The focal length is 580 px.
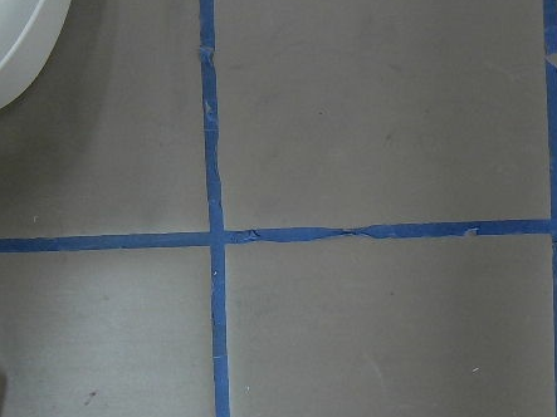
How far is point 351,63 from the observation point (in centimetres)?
40.5

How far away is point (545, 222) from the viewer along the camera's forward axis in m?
0.390

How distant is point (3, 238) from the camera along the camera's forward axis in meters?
0.426

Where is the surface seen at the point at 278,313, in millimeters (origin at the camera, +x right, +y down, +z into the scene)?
(0, 73, 405)

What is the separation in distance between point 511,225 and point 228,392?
227 millimetres

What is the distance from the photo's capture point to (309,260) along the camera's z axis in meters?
0.404

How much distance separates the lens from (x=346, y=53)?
40.5cm

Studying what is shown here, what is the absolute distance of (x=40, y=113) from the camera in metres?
0.426

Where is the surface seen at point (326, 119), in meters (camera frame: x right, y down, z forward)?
(0.033, -0.061, 0.406)

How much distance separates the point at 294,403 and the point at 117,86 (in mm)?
256

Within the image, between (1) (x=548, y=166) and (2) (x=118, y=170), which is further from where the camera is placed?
(2) (x=118, y=170)

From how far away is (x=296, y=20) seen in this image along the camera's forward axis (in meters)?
0.409

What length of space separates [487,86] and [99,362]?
1.086ft

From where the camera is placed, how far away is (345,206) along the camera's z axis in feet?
1.322

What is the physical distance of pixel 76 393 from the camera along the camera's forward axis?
1.370ft

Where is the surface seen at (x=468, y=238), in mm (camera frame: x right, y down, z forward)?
(130, 20, 394)

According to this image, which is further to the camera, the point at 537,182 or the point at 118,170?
the point at 118,170

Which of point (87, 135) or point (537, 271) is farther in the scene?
point (87, 135)

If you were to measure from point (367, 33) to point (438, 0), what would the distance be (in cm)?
5.2

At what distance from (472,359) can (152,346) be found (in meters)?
0.222

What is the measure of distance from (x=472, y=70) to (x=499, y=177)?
7.5 cm
